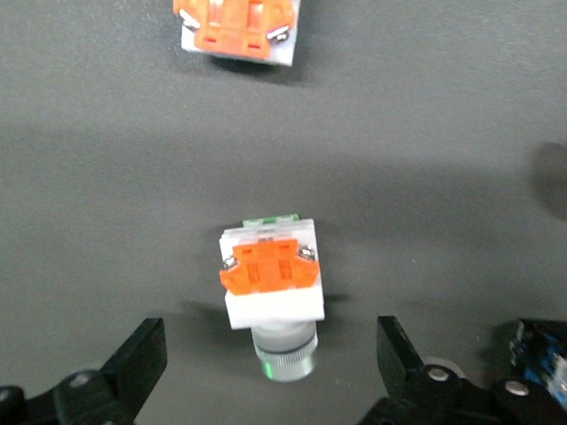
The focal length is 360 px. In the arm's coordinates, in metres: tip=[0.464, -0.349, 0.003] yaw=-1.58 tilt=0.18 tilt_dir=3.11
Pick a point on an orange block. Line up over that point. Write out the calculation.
Orange block: pixel (270, 265)
Going straight down, the gripper lands at: (272, 341)
Gap right in the picture ≈ 0.002 m
Gap up in the picture ≈ 0.044 m
Picture right, in the arm's axes = (cos(yaw), sin(yaw)) = (cos(-1.58), sin(-1.58)) = (-0.009, -1.000)
Picture up, in the arm's axes = (-sin(yaw), cos(yaw)) = (1.000, -0.009)
Move = gap right · picture right + gap up · picture up = 0.002 · (-0.009, -1.000) + 0.044 · (1.000, -0.009) = (0.044, -0.002) m
New position = tip + move = (0.464, -0.349) + (0.044, -0.002) = (0.508, -0.351) m
Distance to move = √(0.044² + (-0.002)²) = 0.044 m
Lined up already (within 0.02 m)? 0.044 ≥ 0.02, so no
